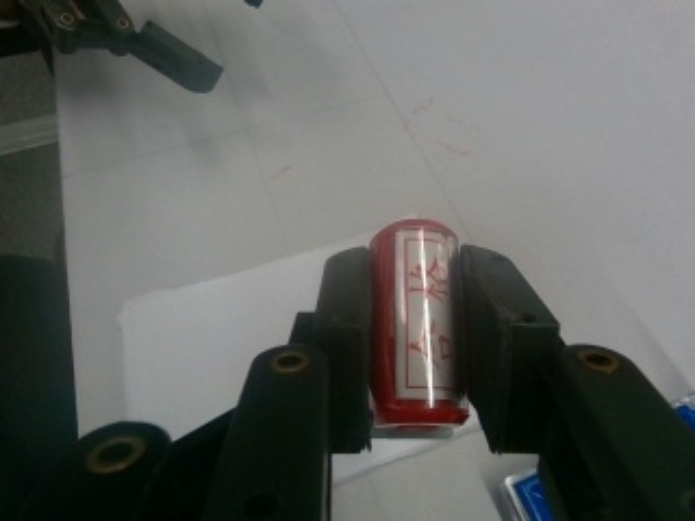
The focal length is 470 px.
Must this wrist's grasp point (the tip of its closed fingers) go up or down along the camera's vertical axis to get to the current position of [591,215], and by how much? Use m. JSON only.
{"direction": "up", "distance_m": 0.031}

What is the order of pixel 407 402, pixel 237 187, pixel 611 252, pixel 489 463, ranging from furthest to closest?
1. pixel 237 187
2. pixel 611 252
3. pixel 489 463
4. pixel 407 402

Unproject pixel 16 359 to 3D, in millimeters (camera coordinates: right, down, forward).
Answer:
(-204, 61, 302)

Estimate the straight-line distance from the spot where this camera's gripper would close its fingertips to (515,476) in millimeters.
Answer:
124

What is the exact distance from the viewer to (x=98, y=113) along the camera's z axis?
0.297m

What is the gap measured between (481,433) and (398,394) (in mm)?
131

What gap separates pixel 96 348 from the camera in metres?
0.221

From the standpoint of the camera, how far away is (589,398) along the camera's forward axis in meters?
0.059

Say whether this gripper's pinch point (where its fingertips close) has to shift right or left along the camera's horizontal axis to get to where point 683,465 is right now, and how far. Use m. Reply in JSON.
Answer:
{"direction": "right", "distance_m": 0.021}

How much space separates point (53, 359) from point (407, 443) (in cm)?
23.6

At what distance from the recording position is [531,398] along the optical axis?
0.238ft

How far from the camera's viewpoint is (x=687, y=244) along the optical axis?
0.787ft

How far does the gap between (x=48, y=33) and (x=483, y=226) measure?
0.227 m

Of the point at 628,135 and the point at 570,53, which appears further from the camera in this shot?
the point at 570,53

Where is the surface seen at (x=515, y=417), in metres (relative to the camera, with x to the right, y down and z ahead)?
(0.027, 0.025, 0.073)

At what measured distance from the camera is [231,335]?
22.0 cm

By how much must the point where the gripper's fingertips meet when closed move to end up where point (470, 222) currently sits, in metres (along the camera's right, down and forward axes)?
(0.051, -0.027, 0.139)

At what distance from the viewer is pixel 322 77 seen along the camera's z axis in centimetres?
31.0

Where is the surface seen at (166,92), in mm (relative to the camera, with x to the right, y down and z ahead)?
(-114, -107, 305)

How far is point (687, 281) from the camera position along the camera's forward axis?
0.751 feet

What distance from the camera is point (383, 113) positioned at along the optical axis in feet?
0.961

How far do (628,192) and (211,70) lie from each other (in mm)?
235

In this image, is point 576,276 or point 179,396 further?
point 576,276

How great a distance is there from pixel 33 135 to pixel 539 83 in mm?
1306

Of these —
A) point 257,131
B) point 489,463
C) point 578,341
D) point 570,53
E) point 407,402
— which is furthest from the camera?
point 570,53

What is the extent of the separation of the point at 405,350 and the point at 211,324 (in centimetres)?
15.5
